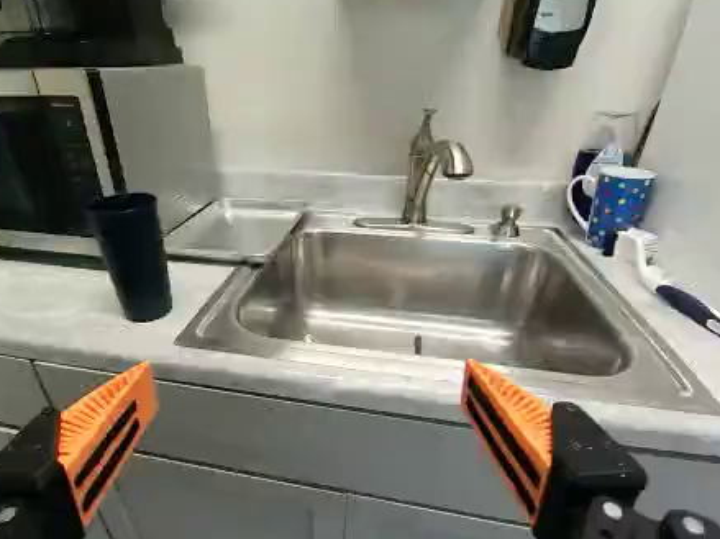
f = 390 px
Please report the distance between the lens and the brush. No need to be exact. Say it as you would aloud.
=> Fifty-three centimetres.
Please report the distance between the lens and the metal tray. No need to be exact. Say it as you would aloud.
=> Eighty-seven centimetres.
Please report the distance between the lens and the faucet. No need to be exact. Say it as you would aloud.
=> Seventy-eight centimetres.
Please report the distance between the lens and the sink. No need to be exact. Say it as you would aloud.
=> Eighty-seven centimetres.
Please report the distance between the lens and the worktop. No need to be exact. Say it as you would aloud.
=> Sixty centimetres.
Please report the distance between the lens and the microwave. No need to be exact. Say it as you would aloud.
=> Sixty-three centimetres.
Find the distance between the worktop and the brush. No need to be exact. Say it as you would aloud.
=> Ninety centimetres.
